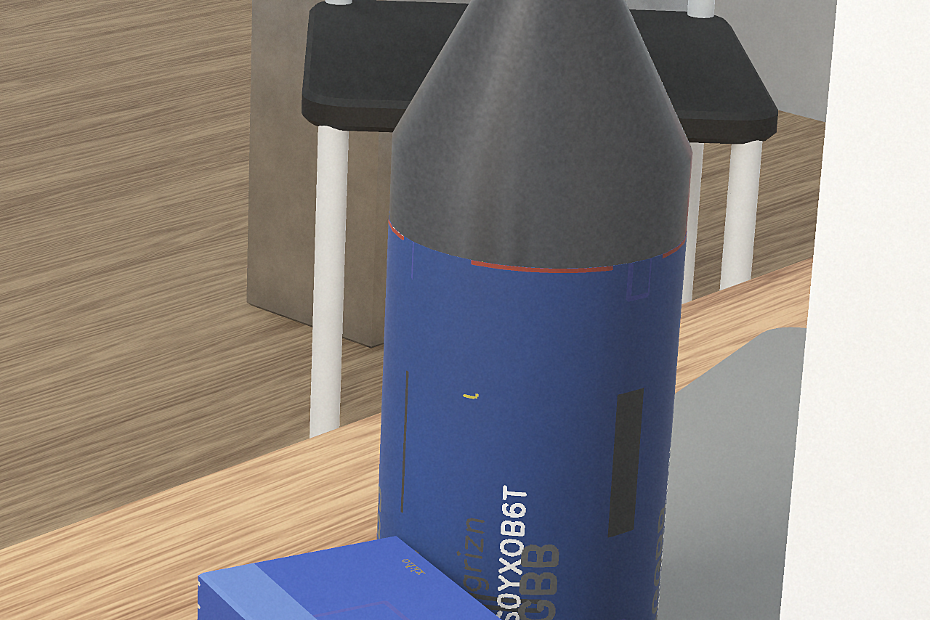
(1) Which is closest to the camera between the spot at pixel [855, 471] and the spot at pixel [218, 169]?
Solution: The spot at pixel [855, 471].
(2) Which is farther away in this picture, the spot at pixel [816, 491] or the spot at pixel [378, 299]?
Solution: The spot at pixel [378, 299].
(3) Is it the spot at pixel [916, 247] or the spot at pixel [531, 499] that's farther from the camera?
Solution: The spot at pixel [531, 499].
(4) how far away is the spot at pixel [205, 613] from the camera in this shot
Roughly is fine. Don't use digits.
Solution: Five hundred twenty-two millimetres.
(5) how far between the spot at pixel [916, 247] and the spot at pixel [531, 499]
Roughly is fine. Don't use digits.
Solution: One hundred forty-six millimetres.
